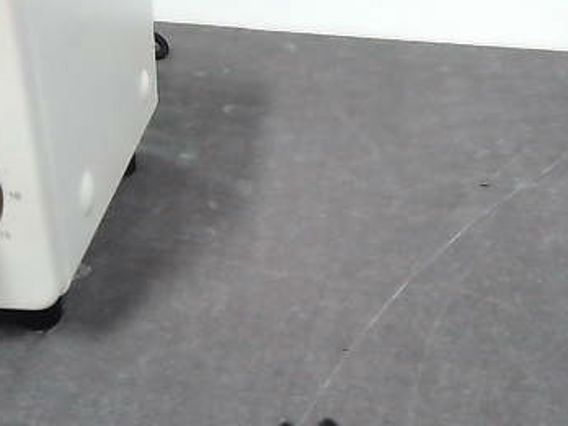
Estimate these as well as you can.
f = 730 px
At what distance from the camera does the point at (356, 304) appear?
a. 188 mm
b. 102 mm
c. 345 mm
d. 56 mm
c. 345 mm
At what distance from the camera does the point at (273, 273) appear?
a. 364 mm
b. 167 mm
a. 364 mm
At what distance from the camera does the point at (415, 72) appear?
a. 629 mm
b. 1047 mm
a. 629 mm
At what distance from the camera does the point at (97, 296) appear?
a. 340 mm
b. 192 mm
a. 340 mm
